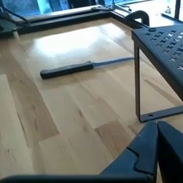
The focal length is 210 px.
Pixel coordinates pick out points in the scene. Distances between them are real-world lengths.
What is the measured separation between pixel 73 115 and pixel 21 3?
348.7cm

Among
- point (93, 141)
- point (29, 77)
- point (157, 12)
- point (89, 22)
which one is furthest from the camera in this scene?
point (157, 12)

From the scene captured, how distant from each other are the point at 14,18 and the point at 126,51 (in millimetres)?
414

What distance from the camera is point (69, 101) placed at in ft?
1.251

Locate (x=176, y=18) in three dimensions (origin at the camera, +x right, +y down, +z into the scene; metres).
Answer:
(1.411, -1.225, 3.339)

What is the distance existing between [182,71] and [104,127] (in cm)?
17.7

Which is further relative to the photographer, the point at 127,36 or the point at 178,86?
the point at 127,36

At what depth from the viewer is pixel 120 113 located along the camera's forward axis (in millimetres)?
337

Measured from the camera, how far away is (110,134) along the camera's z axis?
0.303 metres

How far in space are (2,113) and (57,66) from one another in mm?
161

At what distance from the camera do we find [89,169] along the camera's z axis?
0.857ft

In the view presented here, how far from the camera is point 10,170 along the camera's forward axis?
282mm

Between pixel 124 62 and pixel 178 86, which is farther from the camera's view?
pixel 124 62

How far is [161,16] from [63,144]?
3686 millimetres

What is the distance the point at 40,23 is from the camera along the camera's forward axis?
71.1cm

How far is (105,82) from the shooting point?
0.417 m

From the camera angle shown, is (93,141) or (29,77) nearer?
(93,141)

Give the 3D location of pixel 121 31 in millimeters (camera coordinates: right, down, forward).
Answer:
(91, -179, 634)

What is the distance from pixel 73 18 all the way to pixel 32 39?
0.167 m

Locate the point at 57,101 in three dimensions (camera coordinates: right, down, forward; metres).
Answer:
(-0.055, 0.018, 0.384)

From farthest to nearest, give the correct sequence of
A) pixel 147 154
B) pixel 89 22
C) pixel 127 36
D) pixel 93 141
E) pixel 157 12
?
pixel 157 12 → pixel 89 22 → pixel 127 36 → pixel 93 141 → pixel 147 154

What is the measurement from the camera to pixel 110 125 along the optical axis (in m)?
0.318

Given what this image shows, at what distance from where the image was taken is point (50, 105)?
0.378 metres
